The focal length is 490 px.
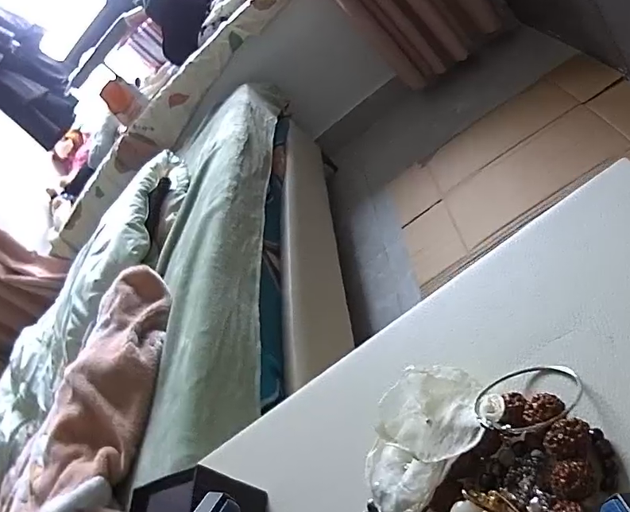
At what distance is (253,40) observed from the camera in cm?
154.0

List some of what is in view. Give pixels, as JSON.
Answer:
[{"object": "thin silver wire bangle", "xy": [531, 400]}]

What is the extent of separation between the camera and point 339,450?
0.915 ft

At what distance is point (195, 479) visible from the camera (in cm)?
27.3

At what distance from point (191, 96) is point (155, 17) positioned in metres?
0.481

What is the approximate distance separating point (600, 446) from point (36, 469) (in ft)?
2.182

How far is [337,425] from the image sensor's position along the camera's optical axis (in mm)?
294

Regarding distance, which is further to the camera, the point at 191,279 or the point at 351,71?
the point at 351,71

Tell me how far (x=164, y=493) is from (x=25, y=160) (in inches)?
98.38

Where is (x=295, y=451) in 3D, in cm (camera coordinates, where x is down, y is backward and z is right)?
(12.8, -30.8, -1.6)

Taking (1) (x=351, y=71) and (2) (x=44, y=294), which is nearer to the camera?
(1) (x=351, y=71)

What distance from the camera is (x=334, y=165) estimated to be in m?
1.693

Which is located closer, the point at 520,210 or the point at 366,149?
the point at 520,210

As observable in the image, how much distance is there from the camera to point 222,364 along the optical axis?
0.570 m

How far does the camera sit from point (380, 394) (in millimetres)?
282

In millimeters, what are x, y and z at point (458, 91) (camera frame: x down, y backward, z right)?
(-530, -1434, 419)

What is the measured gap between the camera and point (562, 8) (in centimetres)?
101.3

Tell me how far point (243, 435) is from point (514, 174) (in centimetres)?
86.7
